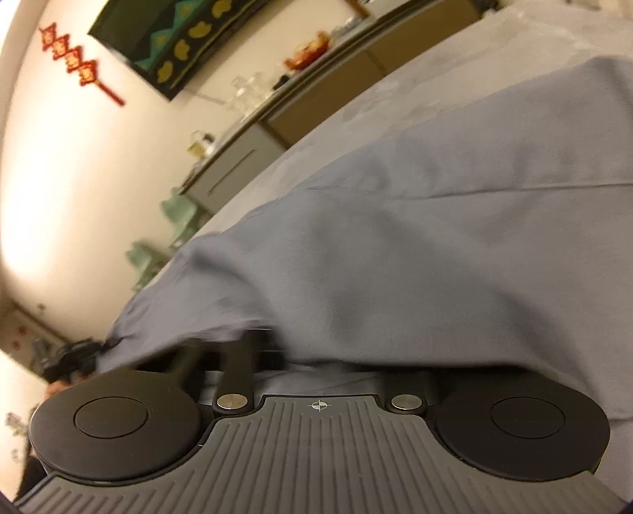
What is the distance between the camera and point (165,244), in metres? Answer in a sentence. Point (165,244) lies at roughly 2.19m from the camera.
Estimate how far from the lens point (385,25) is. Give it in metres. Answer in a sentence. In camera coordinates, point (385,25) has a depth of 0.95m.
Tell which is farther away: point (103,234) or point (254,47). Answer in a sentence. Given point (103,234) and point (254,47), the farther one from the lens is point (103,234).
